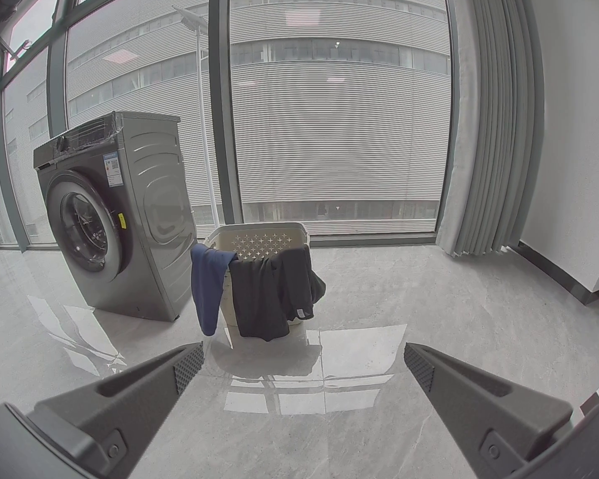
- For this image, determine the depth of point (x=110, y=326). (Unit: cm)
- Looks like 76.3 cm.
- ok so point (x=148, y=269) and point (x=291, y=190), which one is further away from the camera in this shot
- Point (x=291, y=190).
- Along the viewing direction, how far away is point (x=382, y=420)? (Unit: cm)
- The camera is 47.5 cm from point (x=382, y=420).
- Need to know if point (x=335, y=276) is further from the camera than point (x=156, y=144). Answer yes or no.
- Yes
- Is point (x=281, y=69) less than 60 cm out from the lens? Answer yes or no.
- No
- Could you work out the distance between point (x=291, y=190) and point (x=335, y=276)? (Unit: cm)
- About 61.3 cm apart.
